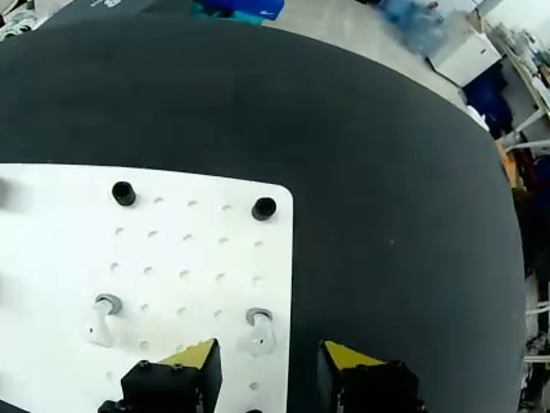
1. Compare pixel (x=433, y=218) with the board at (x=175, y=239): which one is closer to the camera?
In this photo, of pixel (x=433, y=218) and the board at (x=175, y=239), the one closer to the camera is the board at (x=175, y=239).
2. i need the depth for pixel (x=174, y=200)
Measure in metres.
The distance between the camera and pixel (x=174, y=200) comes out to 0.15 m.
3. If you measured straight from the board at (x=175, y=239) to pixel (x=356, y=203) with a ruler, what would you get? Measure in metres.
The vector from the board at (x=175, y=239) to pixel (x=356, y=203) has a length of 0.13 m.
4. Looking at this photo, what's the depth of pixel (x=117, y=36)? Measure in metres.
The distance between the camera and pixel (x=117, y=36) comes out to 0.19 m.
5. Estimate the true distance between pixel (x=174, y=200) and pixel (x=433, y=218). Measure in metres.
Measured point to point, pixel (x=174, y=200) and pixel (x=433, y=218) are 0.21 m apart.
6. how much farther is pixel (x=194, y=133) compared to pixel (x=306, y=328)
Measure in metres.
In this image, pixel (x=194, y=133) is behind pixel (x=306, y=328) by roughly 0.02 m.
7. What distance is pixel (x=152, y=134) from the camera at? Measure in metres.
Pixel (x=152, y=134) appears at a camera distance of 0.17 m.
8. What depth would a depth sensor at the camera report for pixel (x=356, y=203)? Measure in metres.
Along the camera's viewing axis, pixel (x=356, y=203) is 0.19 m out.
